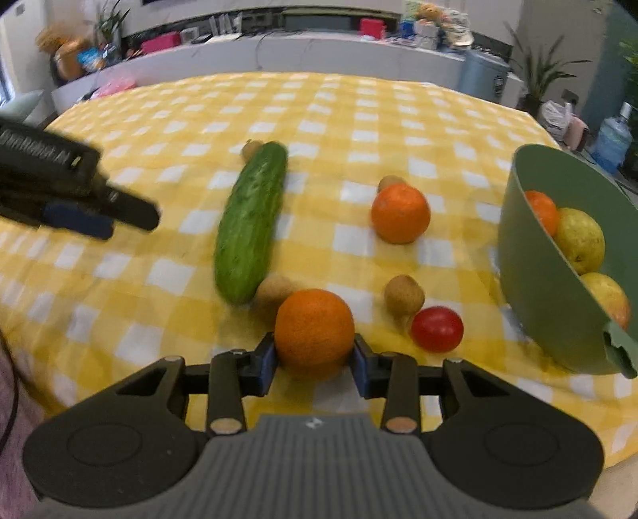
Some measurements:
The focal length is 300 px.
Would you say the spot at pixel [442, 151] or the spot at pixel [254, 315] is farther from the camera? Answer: The spot at pixel [442, 151]
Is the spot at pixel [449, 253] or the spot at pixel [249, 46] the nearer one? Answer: The spot at pixel [449, 253]
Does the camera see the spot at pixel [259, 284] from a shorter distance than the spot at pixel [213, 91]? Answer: Yes
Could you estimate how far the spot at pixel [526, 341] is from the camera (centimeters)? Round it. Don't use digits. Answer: Seventeen centimetres
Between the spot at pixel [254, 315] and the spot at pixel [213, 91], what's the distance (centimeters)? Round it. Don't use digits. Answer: Forty-three centimetres
